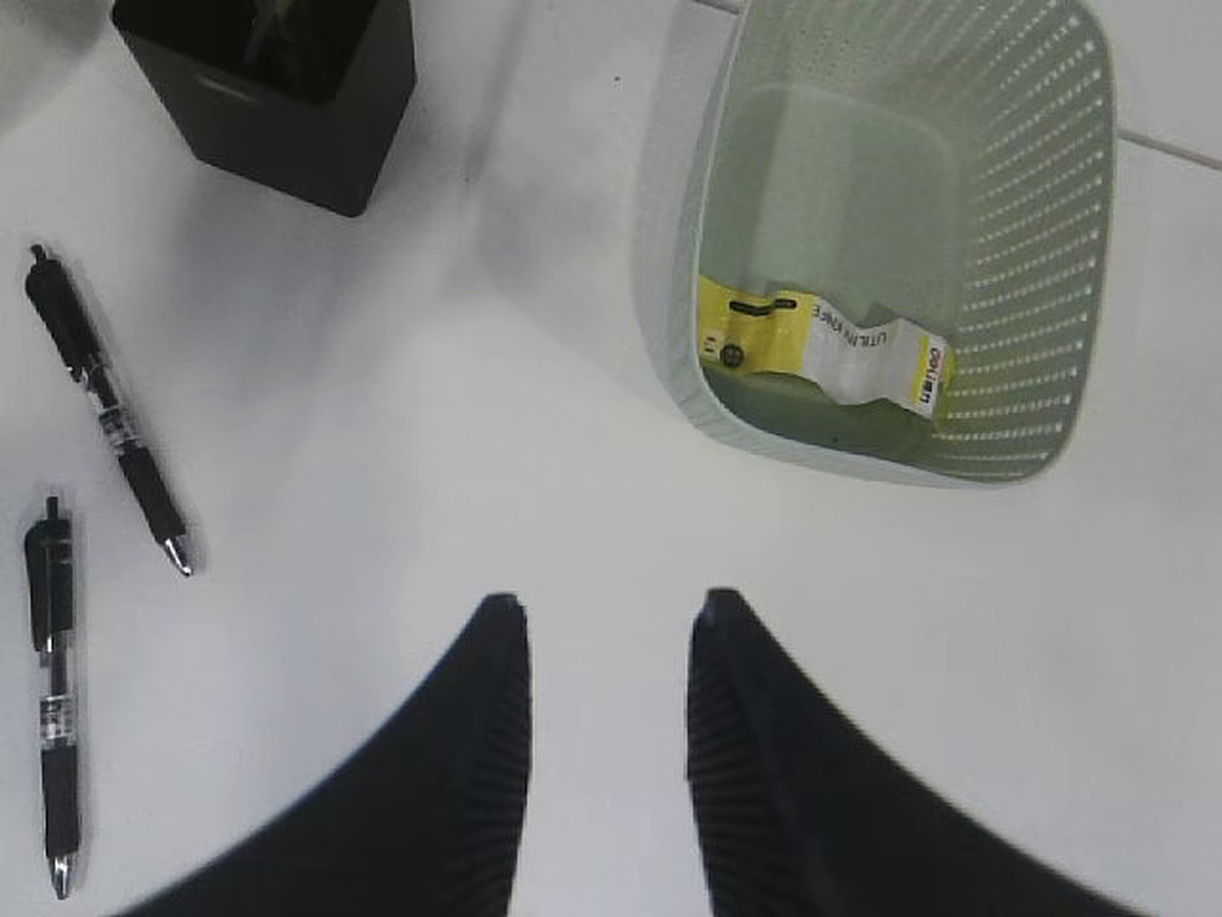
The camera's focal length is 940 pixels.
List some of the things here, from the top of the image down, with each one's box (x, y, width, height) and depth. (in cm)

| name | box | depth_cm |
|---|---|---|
| black box | [113, 0, 303, 216] | 31.1 |
| light green plastic basket | [668, 0, 447, 483] | 45.6 |
| black pen | [27, 246, 166, 331] | 37.6 |
| yellow and white package | [697, 277, 256, 141] | 40.4 |
| black pen | [25, 497, 55, 403] | 36.2 |

